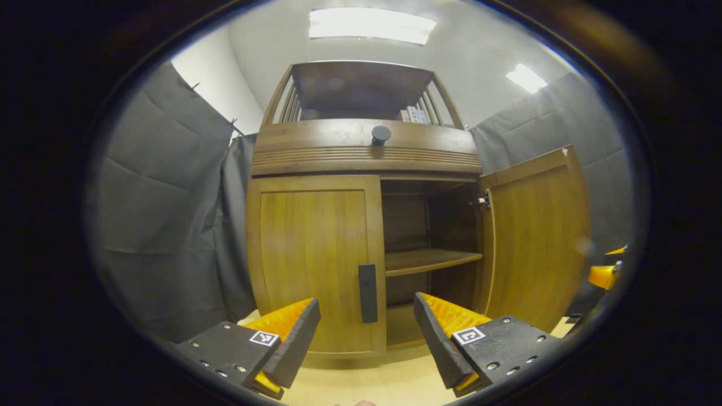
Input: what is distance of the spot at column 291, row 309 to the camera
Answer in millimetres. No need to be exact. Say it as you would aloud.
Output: one hundred fourteen millimetres
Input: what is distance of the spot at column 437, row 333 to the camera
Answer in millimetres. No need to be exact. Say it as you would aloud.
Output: seventy-five millimetres
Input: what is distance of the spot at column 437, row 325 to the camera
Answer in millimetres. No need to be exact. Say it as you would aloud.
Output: eighty-five millimetres
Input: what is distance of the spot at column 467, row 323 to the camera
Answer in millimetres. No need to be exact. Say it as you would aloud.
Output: seventy-six millimetres
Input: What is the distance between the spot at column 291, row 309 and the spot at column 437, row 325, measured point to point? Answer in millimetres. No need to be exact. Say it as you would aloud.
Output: one hundred nine millimetres
